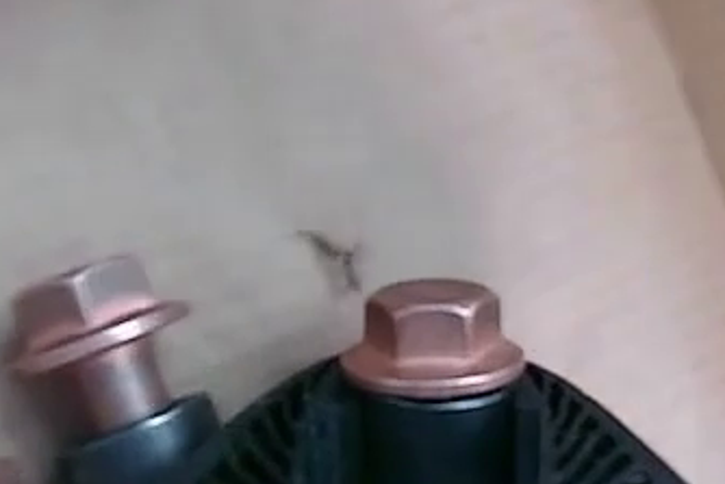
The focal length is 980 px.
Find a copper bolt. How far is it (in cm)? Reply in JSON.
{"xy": [87, 322], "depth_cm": 12.5}
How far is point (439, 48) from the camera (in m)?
0.163
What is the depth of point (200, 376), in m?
0.142
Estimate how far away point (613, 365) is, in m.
0.166
